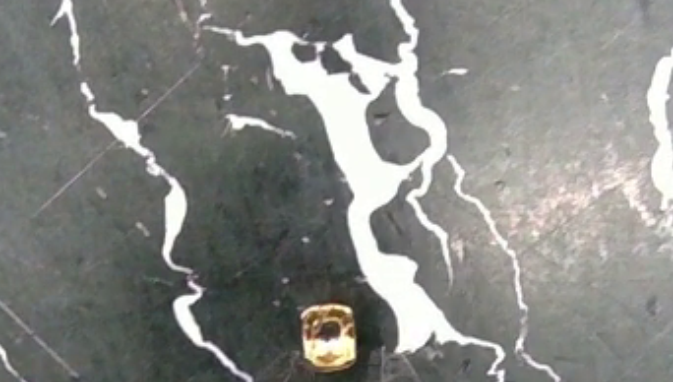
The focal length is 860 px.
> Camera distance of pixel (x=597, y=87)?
I'd say 5.8 inches.
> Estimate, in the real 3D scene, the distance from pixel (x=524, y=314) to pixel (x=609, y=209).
That's roughly 1.0 inches.
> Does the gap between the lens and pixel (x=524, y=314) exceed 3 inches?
Yes
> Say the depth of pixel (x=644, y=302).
Close to 6.1 inches.
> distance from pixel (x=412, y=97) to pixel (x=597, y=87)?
Just about 1.3 inches.
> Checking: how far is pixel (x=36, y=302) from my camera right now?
Estimated at 6.2 inches.
